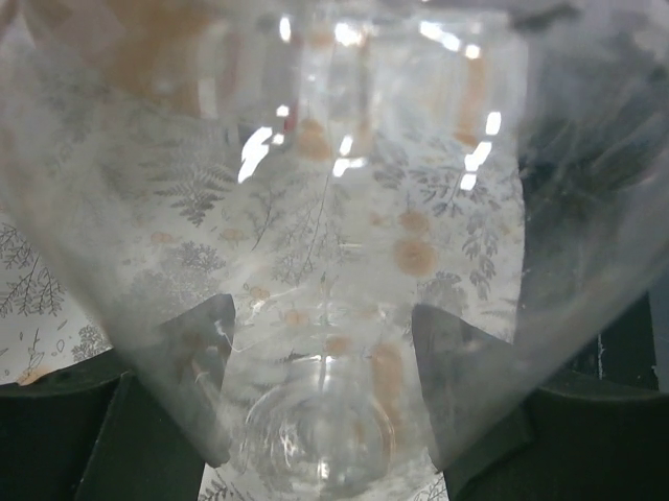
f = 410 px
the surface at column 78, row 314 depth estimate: 30 cm
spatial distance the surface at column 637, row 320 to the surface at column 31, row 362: 50 cm
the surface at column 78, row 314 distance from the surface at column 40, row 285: 4 cm
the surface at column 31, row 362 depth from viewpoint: 28 cm
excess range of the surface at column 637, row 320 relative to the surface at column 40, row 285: 7 cm
